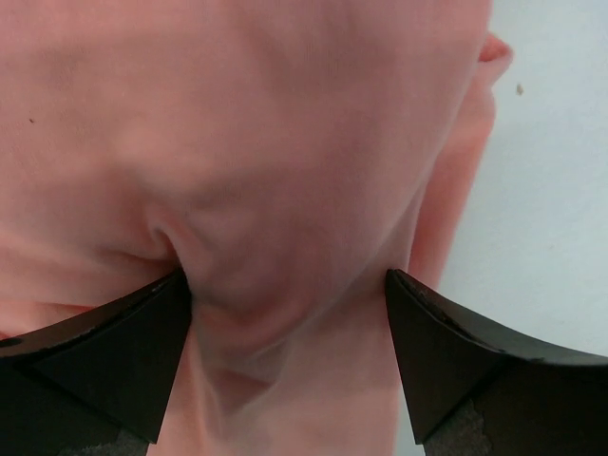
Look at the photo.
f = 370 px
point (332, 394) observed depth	16.4 cm.
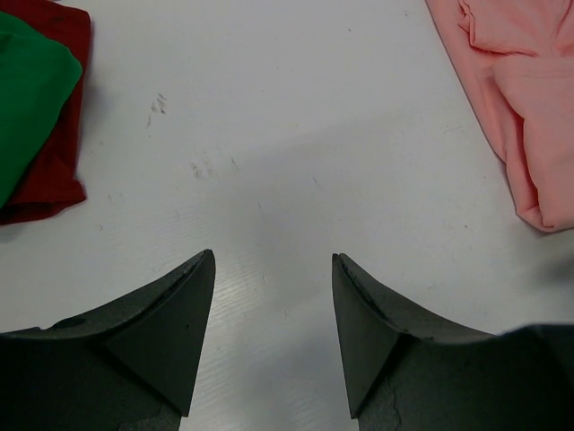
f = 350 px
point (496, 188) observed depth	37.9 cm.
